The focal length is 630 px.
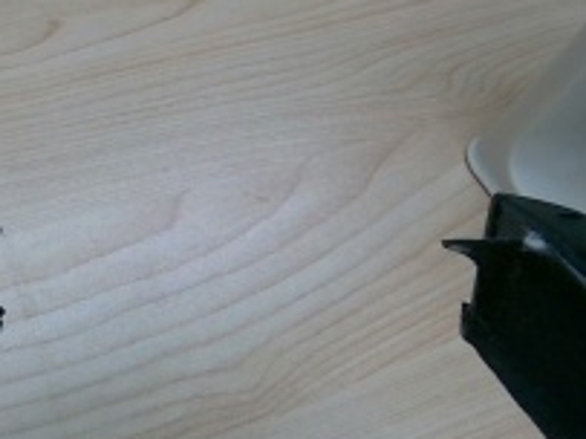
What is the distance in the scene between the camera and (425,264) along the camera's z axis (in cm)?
23.9

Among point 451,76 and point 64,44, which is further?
point 451,76

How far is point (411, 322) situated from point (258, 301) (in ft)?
0.179

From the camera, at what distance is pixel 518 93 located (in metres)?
0.315

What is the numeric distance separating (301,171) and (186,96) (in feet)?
0.180

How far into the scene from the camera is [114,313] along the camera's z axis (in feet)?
0.616

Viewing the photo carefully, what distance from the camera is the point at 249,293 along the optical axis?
208mm

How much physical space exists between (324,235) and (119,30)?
12.2 cm

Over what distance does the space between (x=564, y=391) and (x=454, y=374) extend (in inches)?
5.14

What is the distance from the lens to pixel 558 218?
0.324 feet

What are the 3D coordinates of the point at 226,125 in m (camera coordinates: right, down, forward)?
(-0.027, -0.037, 0.246)

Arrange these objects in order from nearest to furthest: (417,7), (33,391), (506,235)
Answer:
1. (506,235)
2. (33,391)
3. (417,7)

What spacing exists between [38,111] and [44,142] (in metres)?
0.015

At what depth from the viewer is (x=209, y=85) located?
25.6 cm

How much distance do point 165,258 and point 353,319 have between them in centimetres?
6.6

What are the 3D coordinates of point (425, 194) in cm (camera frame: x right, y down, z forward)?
(5.1, -0.9, 25.9)

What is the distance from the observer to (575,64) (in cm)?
23.4

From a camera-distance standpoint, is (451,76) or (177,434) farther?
(451,76)

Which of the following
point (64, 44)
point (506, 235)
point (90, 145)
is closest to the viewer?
point (506, 235)

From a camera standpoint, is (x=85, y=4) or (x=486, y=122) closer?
(x=85, y=4)

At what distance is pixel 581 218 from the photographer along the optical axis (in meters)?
0.100

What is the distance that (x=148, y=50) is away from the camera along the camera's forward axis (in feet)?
0.838

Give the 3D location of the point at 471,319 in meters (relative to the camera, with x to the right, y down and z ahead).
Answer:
(0.029, 0.017, 0.110)
